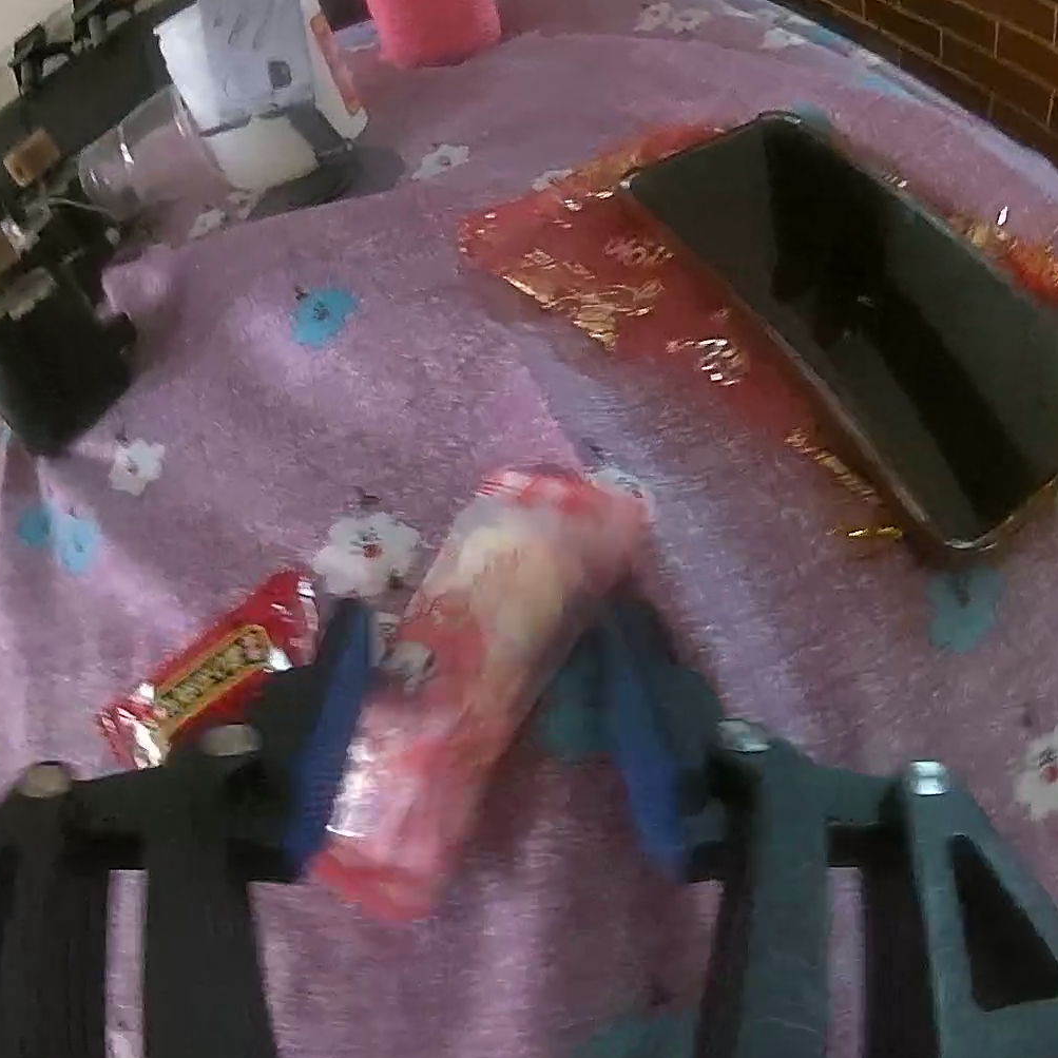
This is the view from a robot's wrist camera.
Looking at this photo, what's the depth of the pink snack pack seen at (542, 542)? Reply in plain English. 4.8 inches.
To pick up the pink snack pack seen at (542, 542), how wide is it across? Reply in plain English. About 1.1 inches across.
